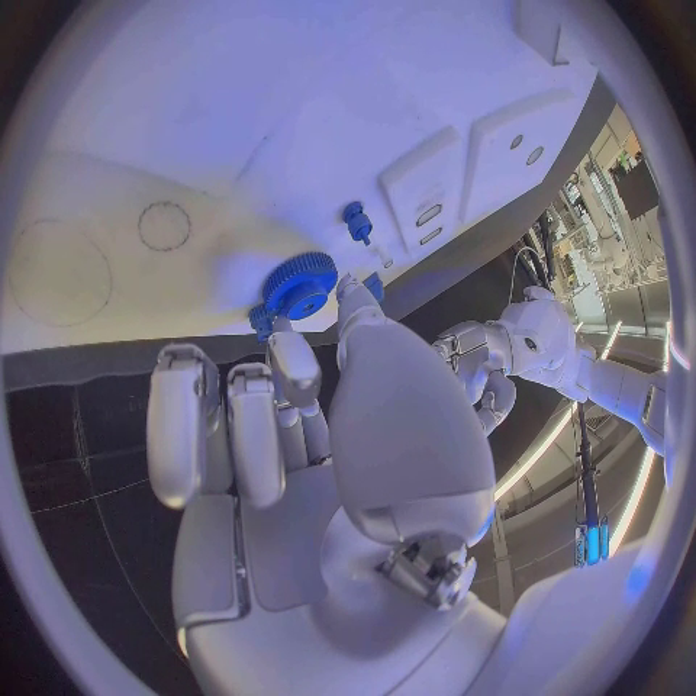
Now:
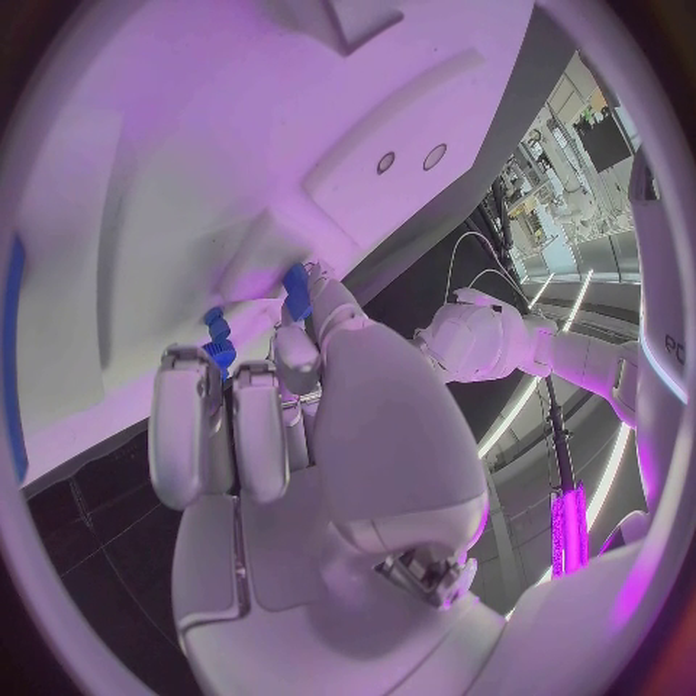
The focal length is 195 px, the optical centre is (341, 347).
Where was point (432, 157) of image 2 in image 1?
[534, 155]
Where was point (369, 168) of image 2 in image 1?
[508, 139]
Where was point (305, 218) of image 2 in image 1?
[462, 155]
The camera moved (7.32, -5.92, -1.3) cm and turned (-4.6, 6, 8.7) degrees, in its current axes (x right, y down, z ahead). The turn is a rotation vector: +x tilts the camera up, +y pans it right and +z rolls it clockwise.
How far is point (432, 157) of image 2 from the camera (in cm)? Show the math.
In image 1: (534, 155)
Lens distortion: too large to triangulate
Depth ≈ 10.7 cm
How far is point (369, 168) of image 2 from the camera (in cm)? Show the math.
In image 1: (508, 139)
Lens distortion: too large to triangulate
Depth ≈ 8.8 cm
